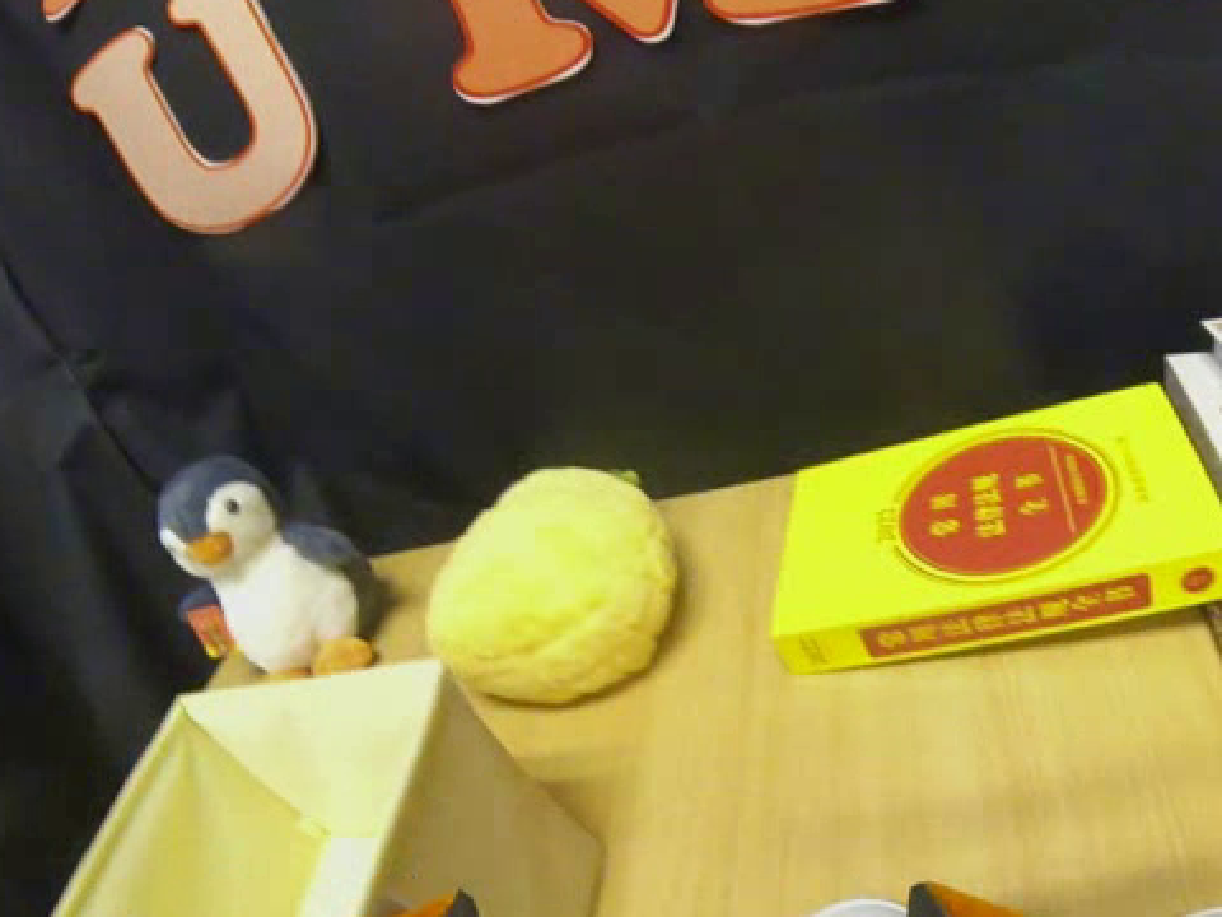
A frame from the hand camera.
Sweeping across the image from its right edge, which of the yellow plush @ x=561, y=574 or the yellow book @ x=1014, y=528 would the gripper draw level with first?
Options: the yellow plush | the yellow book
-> the yellow book
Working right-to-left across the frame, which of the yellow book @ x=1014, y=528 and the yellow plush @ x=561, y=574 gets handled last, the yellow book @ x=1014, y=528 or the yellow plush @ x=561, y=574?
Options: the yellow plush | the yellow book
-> the yellow plush
